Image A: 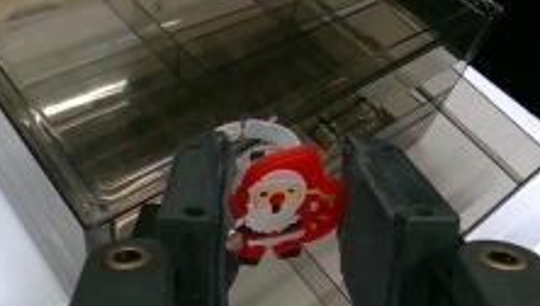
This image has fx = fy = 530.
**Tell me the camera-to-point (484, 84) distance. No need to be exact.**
41 cm

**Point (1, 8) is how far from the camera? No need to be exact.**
22 cm

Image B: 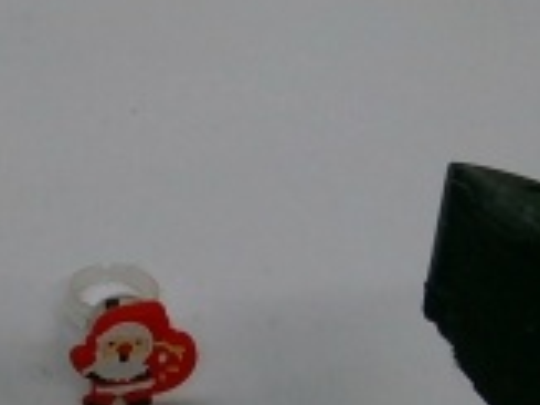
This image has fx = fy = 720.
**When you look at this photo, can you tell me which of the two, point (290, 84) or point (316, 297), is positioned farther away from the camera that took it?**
point (290, 84)

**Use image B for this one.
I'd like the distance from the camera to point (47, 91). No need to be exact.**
20 cm

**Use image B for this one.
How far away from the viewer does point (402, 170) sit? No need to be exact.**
21 cm

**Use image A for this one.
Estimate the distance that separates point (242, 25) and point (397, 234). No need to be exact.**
21 cm

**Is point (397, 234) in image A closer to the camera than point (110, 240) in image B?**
yep

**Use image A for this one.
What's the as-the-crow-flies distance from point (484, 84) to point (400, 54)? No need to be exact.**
20 cm

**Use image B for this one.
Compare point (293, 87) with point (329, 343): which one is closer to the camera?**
point (329, 343)

